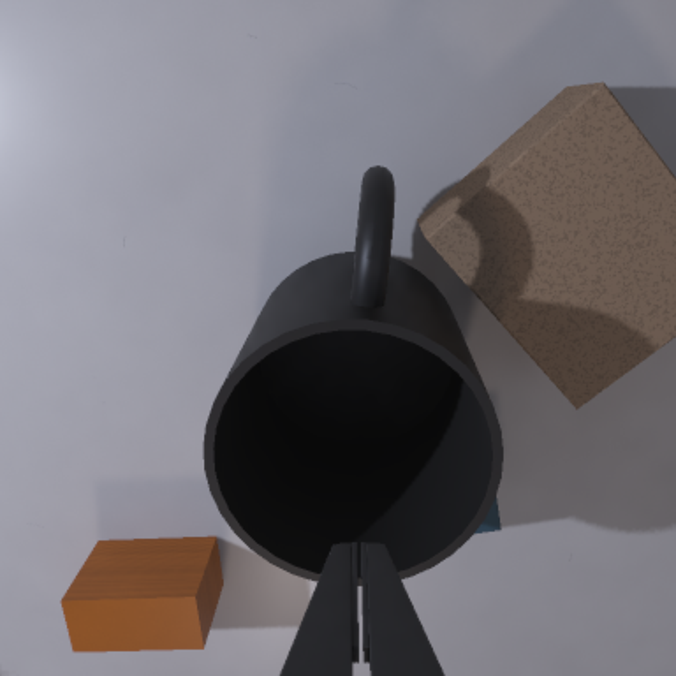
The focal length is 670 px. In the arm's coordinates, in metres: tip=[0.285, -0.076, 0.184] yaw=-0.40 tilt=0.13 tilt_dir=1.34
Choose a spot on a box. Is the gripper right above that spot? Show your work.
Box: pixel (583, 243)
Spot straight below the gripper: (362, 344)
Offset right in the image ≈ 0.072 m
Offset up in the image ≈ 0.047 m
Image right, in the arm's axes = (cos(yaw), sin(yaw)) = (cos(-0.40), sin(-0.40)) = (0.921, -0.389)
Image up, in the arm's axes = (-sin(yaw), cos(yaw)) = (0.389, 0.921)
Move = offset right * image right + offset up * image up = 0.072 * (0.921, -0.389) + 0.047 * (0.389, 0.921) = (0.085, 0.015) m
Target = tip + move = (0.285, -0.076) + (0.085, 0.015) = (0.370, -0.061) m
Length of the move = sqrt(0.085^2 + 0.015^2) = 0.086 m
Lined up (within 0.02 m)? 0.086 >= 0.02, so no
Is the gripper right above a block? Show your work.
Block: pixel (145, 595)
Spot straight below the gripper: (362, 344)
Offset right in the image ≈ -0.091 m
Offset up in the image ≈ -0.094 m
Image right, in the arm's axes = (cos(yaw), sin(yaw)) = (cos(-0.40), sin(-0.40)) = (0.921, -0.389)
Image up, in the arm's axes = (-sin(yaw), cos(yaw)) = (0.389, 0.921)
Move = offset right * image right + offset up * image up = -0.091 * (0.921, -0.389) + (-0.094) * (0.389, 0.921) = (-0.120, -0.051) m
Target = tip + move = (0.285, -0.076) + (-0.120, -0.051) = (0.165, -0.127) m
Length of the move = sqrt((-0.120)^2 + (-0.051)^2) = 0.130 m
Lined up (within 0.02 m)? 0.130 >= 0.02, so no
